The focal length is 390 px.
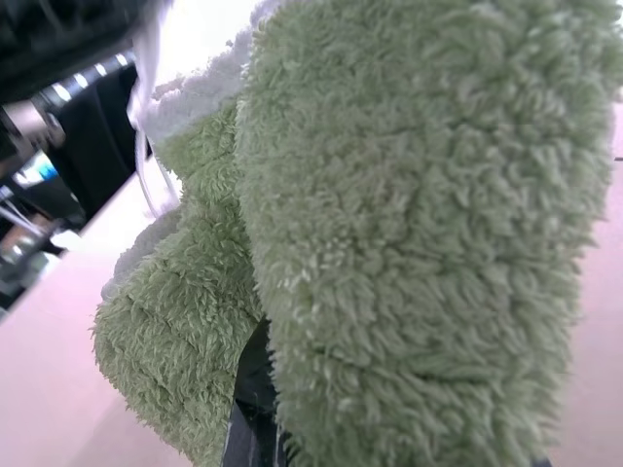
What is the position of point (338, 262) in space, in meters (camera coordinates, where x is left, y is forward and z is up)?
(-0.005, 0.054, -0.004)

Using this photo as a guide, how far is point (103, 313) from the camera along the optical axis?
9.4cm

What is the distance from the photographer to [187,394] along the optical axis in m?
0.089

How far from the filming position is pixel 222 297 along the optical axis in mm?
93

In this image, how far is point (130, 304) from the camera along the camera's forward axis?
0.297 ft

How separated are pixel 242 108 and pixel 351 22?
0.021 meters

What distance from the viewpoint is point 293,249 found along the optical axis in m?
0.057

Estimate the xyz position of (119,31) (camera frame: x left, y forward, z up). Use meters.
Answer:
(0.051, 0.104, 0.056)

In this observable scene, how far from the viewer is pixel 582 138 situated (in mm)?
48

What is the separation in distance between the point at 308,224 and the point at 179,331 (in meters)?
0.052

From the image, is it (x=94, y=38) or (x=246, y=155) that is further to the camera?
(x=94, y=38)

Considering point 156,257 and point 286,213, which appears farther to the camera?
point 156,257

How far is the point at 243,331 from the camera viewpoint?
0.089 metres

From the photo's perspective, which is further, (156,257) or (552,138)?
(156,257)

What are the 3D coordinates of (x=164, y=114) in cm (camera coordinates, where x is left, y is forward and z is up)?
(3.4, 9.3, 3.0)

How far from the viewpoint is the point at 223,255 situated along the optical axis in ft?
0.309

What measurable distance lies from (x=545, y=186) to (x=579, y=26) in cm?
2.0

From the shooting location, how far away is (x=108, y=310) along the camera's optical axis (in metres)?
0.093
